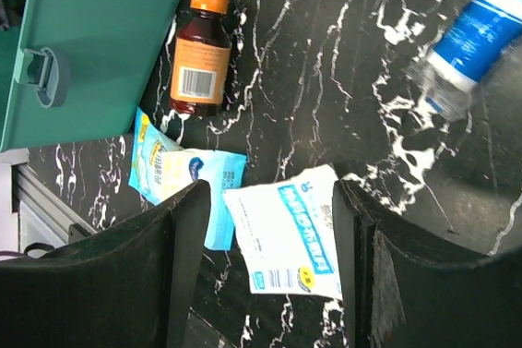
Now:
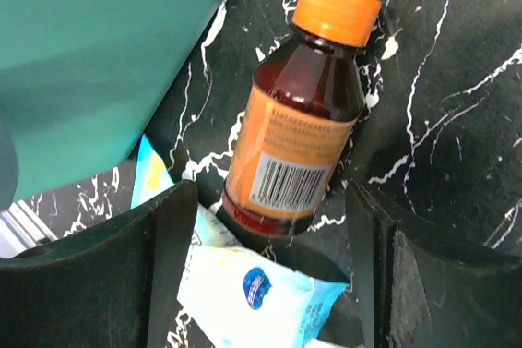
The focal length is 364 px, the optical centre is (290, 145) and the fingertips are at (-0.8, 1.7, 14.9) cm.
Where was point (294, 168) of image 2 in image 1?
[195, 71]
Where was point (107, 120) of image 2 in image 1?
[115, 87]
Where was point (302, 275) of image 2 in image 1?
[219, 151]
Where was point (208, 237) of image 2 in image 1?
[170, 147]
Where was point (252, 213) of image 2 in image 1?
[181, 102]
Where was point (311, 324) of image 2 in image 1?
[229, 187]
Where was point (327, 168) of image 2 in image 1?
[214, 73]
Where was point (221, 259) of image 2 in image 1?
[177, 160]
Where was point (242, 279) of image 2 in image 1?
[187, 165]
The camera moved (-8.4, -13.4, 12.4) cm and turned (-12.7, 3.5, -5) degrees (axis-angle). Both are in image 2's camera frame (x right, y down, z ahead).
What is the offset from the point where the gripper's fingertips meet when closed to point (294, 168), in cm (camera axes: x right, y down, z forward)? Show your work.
Match in image 1: (195, 71)
Lens distortion: small
Corrected for the turn = (195, 71) rotated by (12.7, -3.5, 5) degrees = (174, -31)
Shift in y = -31 − 168 = -199 px
Pixels from centre = -31 − 145 = -176 px
Depth = (focal length × move down − pixels from centre × move ahead) ÷ shift = (364 × (-13.4) − (-176) × 12.4) ÷ (-199) = (-4877.6 − (-2182.4)) ÷ (-199) = -2695.2 ÷ (-199) = 13.5 cm
Right of the camera = (x − centre x) × depth ÷ focal length = (294 − 290) × 13.5 ÷ 364 = 0.1 cm
Down from the camera = (y − centre y) × depth ÷ focal length = (168 − 145) × 13.5 ÷ 364 = 0.9 cm
Offset = (right, down, depth) − fingertips = (0.1, 0.9, 13.5) − (-0.8, 1.7, 14.9) = (0.9, -0.8, -1.4) cm
Between the fingers? maybe
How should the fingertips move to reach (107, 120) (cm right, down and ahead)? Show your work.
Match in image 1: (115, 87)
Lens distortion: small
Corrected for the turn = (115, 87) rotated by (12.7, -3.5, 5) degrees = (83, -22)
Shift in y = -22 − 120 = -142 px
Pixels from centre = -22 − 145 = -167 px
Depth = (focal length × move down − pixels from centre × move ahead) ÷ shift = (364 × (-13.4) − (-167) × 12.4) ÷ (-142) = (-4877.6 − (-2070.8)) ÷ (-142) = -2806.8 ÷ (-142) = 19.8 cm
Right of the camera = (x − centre x) × depth ÷ focal length = (107 − 290) × 19.8 ÷ 364 = -10.0 cm
Down from the camera = (y − centre y) × depth ÷ focal length = (120 − 145) × 19.8 ÷ 364 = -1.4 cm
Offset = (right, down, depth) − fingertips = (-10.0, -1.4, 19.8) − (-0.8, 1.7, 14.9) = (-9.2, -3.1, 4.9) cm
Between the fingers? no
